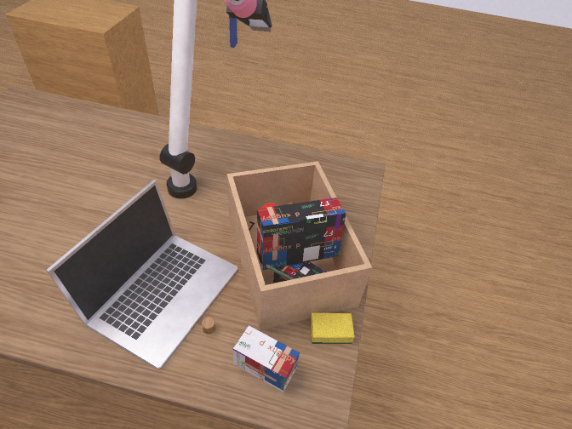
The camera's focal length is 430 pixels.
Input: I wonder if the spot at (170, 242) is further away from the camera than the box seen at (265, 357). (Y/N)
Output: Y.
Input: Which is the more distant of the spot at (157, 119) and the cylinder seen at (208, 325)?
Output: spot at (157, 119)
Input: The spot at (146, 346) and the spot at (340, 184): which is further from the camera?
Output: spot at (340, 184)
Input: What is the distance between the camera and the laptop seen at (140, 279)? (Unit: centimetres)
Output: 109.1
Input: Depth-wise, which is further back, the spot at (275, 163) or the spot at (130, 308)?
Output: spot at (275, 163)
